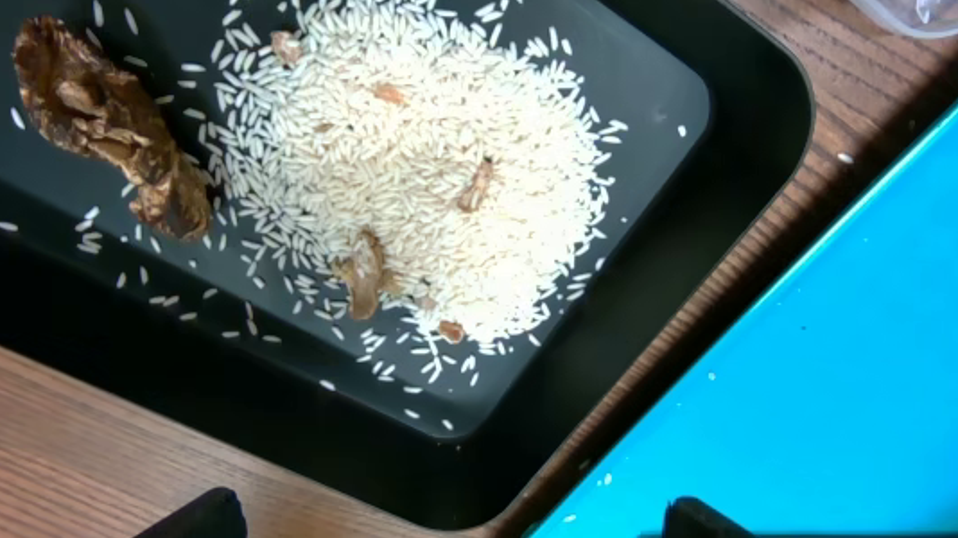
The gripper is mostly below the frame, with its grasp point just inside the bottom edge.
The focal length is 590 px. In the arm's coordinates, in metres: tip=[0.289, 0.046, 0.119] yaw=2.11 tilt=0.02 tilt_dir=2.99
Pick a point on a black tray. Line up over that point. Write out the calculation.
Black tray: at (17, 287)
Where the gripper would land: (448, 264)
Gap right in the picture ≈ -0.145 m
Gap up in the picture ≈ -0.004 m
Picture right, in the arm's axes = (cos(yaw), sin(yaw)) = (cos(2.11), sin(2.11)) = (-0.513, 0.858)
Picture up, in the arm's axes = (-sin(yaw), cos(yaw)) = (-0.858, -0.513)
Move = gap right * picture right + gap up * picture up = -0.145 * (-0.513, 0.858) + (-0.004) * (-0.858, -0.513) = (0.078, -0.122) m
Target = tip + move = (0.289, 0.046) + (0.078, -0.122) = (0.367, -0.076) m
Distance to move = sqrt(0.078^2 + (-0.122)^2) = 0.145 m
Lined up before the move (within 0.02 m)? 0.145 >= 0.02, so no
